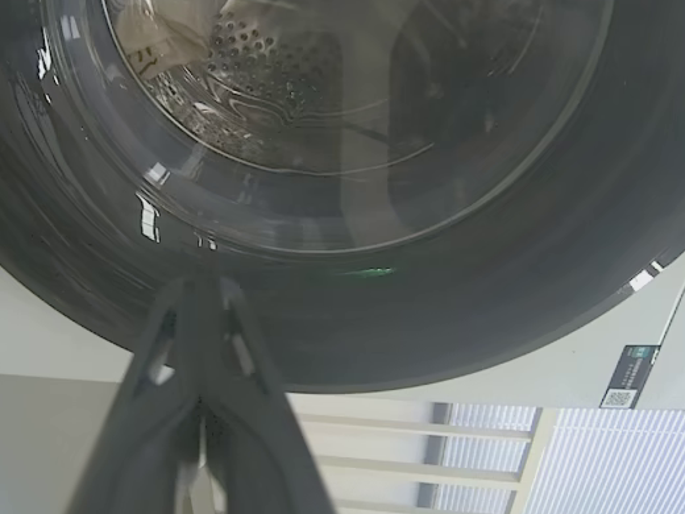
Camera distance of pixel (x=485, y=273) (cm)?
38.4 centimetres
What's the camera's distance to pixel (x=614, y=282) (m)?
0.377 metres
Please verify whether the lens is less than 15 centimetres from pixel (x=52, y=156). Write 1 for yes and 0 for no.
0
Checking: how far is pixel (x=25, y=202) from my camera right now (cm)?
33.3 centimetres
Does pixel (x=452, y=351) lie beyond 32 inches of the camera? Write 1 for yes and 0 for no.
0
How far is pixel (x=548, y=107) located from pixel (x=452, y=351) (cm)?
14.9 centimetres
